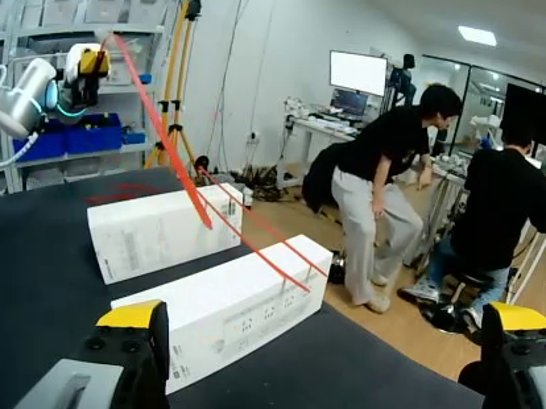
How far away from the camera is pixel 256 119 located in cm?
302.4

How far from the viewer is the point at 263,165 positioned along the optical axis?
3.35 meters

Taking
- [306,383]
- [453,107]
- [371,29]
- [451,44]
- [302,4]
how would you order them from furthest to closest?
[451,44] > [371,29] > [302,4] > [453,107] > [306,383]

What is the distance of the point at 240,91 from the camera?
2.75 m

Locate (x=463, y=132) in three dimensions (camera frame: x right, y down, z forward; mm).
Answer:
(3721, -1411, 4423)

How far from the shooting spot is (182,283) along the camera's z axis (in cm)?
28.3

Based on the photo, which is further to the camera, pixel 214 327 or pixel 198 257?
pixel 198 257

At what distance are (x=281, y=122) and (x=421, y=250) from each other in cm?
221.0

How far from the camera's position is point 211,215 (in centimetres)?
48.1

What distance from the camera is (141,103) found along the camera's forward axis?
213.7cm

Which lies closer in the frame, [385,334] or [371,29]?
[385,334]

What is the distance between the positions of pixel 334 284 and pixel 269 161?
6.805ft

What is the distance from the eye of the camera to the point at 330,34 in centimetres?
313.9

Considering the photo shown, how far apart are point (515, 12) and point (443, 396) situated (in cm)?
371.7

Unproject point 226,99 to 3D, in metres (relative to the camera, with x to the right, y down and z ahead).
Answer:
(-0.509, -1.053, 2.687)

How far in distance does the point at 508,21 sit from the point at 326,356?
4.06m

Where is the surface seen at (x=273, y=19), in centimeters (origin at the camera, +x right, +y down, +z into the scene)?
(-8.1, -200.4, 256.1)

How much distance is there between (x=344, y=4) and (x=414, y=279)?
3.54 metres

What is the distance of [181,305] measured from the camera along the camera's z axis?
25.5cm

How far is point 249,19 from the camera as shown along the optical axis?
2402mm

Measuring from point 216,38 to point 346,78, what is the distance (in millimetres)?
1321

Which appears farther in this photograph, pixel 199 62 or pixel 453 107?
pixel 199 62

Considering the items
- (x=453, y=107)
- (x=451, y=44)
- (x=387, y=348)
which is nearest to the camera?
(x=387, y=348)
